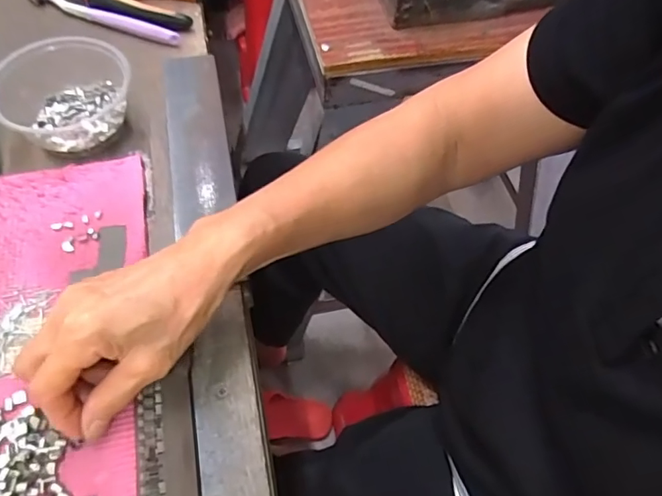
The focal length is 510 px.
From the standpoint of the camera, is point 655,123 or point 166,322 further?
point 166,322

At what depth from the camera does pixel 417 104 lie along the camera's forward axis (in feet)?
1.21

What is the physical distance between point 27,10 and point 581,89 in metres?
0.54

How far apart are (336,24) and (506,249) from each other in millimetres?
321

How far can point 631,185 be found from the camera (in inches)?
9.63

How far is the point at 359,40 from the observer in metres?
0.57

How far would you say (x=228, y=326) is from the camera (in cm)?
35.4

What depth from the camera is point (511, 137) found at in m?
0.34

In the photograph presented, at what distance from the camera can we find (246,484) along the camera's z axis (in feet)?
1.01

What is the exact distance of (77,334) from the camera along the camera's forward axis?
0.26m

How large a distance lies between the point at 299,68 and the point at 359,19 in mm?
304

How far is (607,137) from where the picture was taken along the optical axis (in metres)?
0.27

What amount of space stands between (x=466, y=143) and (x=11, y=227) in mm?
338

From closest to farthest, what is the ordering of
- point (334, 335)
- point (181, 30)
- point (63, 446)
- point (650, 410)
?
point (650, 410), point (63, 446), point (181, 30), point (334, 335)

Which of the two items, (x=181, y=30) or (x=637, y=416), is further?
(x=181, y=30)

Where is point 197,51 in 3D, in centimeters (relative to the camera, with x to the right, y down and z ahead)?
(-13.2, -19.4, 49.2)

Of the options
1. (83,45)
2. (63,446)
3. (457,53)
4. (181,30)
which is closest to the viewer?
(63,446)

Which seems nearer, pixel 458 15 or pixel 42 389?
pixel 42 389

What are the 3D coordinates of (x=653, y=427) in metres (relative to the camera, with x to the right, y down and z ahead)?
(0.140, 0.078, 0.225)

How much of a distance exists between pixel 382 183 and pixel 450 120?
0.06 meters

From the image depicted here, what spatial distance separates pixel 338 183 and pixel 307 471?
1.131 ft

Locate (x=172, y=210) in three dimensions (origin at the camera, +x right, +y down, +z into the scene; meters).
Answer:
(-0.125, -0.030, 0.399)

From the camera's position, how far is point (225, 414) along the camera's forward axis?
32.9 cm
